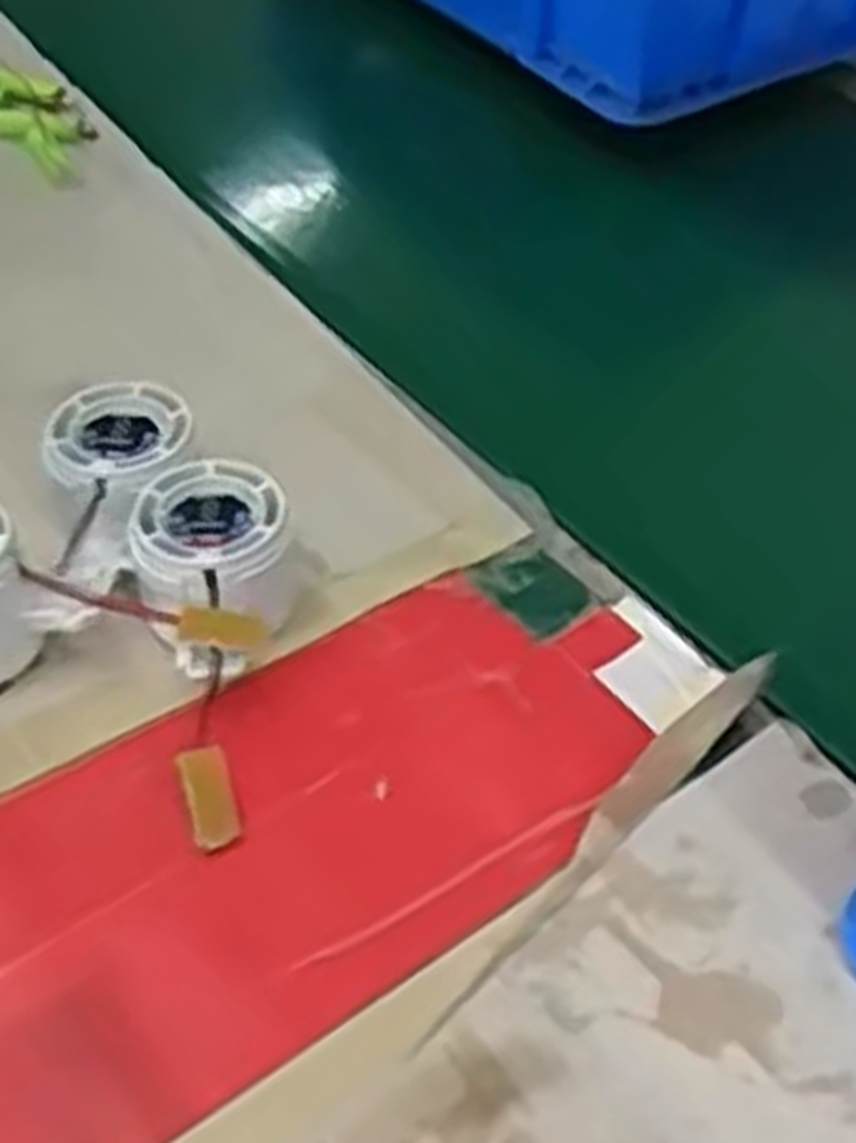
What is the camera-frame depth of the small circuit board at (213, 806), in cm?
49.3
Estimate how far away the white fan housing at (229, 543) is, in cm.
55.0
